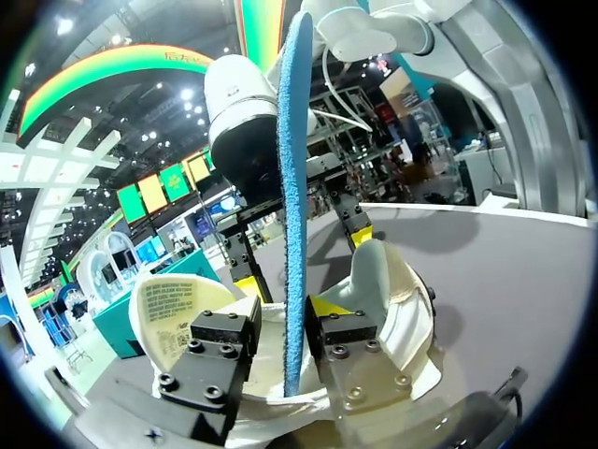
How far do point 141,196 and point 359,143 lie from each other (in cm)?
682.3

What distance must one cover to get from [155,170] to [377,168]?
687.3 cm

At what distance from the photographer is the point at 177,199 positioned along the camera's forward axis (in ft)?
19.653

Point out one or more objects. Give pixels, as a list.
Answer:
- blue insole [294,188]

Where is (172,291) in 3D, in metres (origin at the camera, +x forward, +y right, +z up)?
(0.097, -0.070, -0.041)

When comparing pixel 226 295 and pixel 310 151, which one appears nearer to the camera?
pixel 226 295

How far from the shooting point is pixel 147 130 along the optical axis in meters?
4.348

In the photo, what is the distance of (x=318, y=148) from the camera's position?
2.234 metres

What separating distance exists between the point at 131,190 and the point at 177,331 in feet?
25.186

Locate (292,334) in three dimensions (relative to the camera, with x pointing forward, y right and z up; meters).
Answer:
(0.078, 0.001, -0.050)

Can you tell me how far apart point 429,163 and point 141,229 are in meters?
8.150

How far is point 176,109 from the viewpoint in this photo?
4.308 meters

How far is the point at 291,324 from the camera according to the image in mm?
79

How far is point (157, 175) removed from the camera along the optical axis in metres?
5.695

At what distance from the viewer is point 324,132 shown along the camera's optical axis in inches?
81.58

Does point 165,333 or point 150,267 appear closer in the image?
point 165,333

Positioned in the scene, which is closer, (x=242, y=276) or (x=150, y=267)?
(x=242, y=276)

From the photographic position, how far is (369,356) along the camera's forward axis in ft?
0.197
